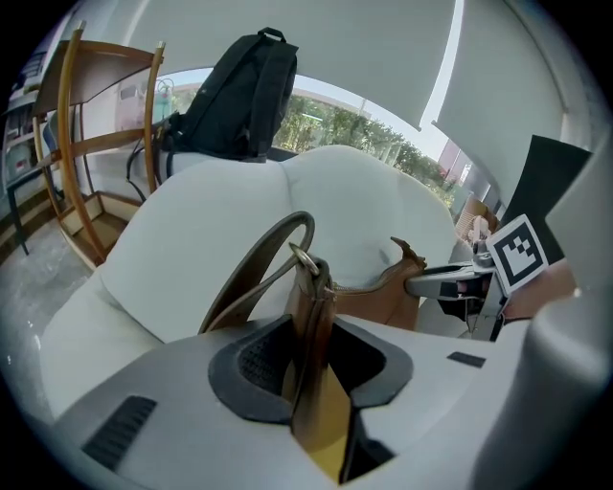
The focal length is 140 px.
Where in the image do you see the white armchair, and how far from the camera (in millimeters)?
(191, 257), 113 millimeters

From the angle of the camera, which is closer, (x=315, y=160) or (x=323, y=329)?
(x=323, y=329)

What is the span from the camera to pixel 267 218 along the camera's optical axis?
0.552ft

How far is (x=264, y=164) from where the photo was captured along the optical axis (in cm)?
19.8

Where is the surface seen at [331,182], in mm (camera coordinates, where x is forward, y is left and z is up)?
(221, -39, 101)

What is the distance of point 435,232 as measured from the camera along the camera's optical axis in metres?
0.273

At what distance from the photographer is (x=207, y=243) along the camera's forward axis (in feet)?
0.404

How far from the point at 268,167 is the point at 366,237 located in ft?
0.638

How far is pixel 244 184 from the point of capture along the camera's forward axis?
15.9cm

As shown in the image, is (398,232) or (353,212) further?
(398,232)

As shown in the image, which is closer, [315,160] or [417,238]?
[315,160]

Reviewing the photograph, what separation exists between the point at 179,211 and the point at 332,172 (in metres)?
0.218

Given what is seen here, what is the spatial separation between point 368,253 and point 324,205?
111mm

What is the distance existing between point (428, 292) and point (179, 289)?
28.2cm

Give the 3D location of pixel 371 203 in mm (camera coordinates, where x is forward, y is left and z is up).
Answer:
(242, -113, 74)

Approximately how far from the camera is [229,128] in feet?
1.011

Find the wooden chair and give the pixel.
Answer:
(87, 144)

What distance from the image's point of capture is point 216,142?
1.055ft

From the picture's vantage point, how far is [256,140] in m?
0.347

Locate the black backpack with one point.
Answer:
[240, 97]
